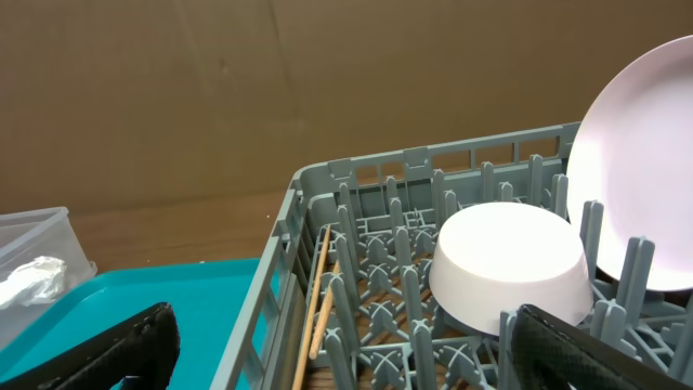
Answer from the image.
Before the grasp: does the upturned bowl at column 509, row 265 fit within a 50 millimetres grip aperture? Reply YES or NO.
NO.
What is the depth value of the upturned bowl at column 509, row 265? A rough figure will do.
Roughly 23 centimetres.
